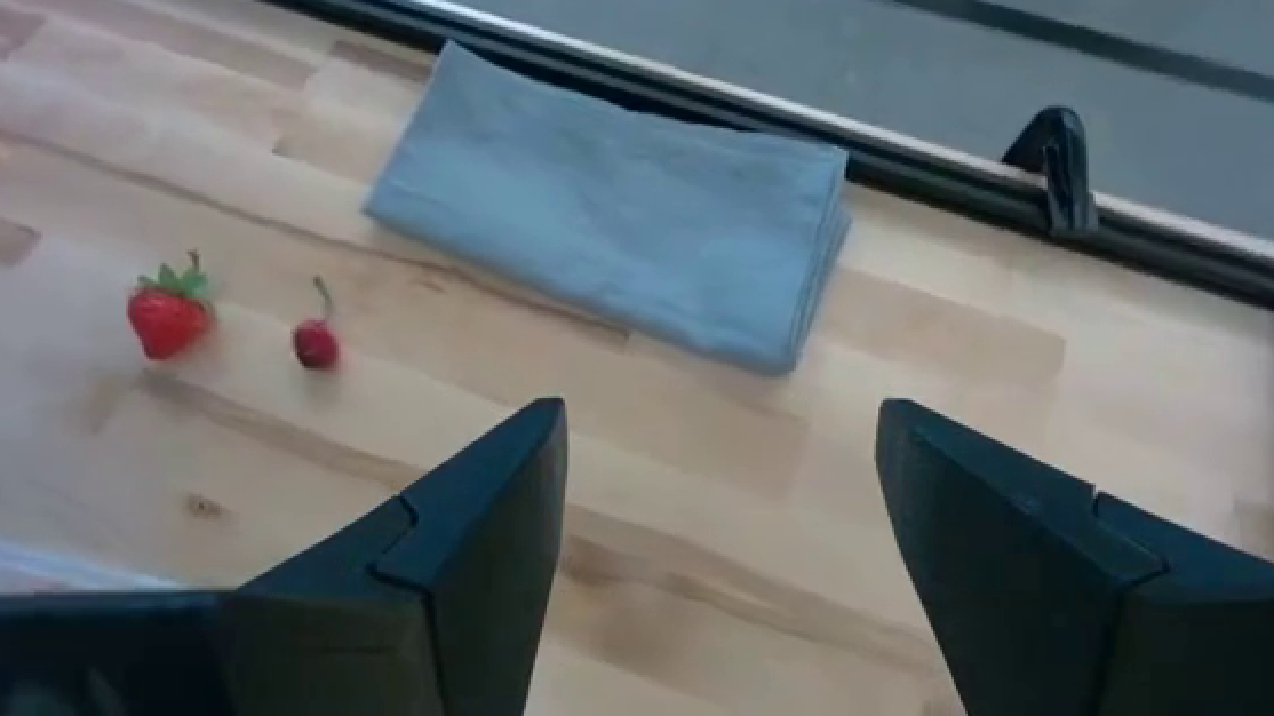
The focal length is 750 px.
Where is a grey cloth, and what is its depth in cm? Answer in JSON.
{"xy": [611, 204], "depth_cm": 40.7}
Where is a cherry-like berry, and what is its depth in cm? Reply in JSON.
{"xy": [314, 344], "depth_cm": 35.7}
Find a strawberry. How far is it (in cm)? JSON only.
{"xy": [163, 312], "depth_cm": 35.1}
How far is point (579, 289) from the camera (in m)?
0.383
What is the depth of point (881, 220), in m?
0.415
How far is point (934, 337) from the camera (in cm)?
38.5
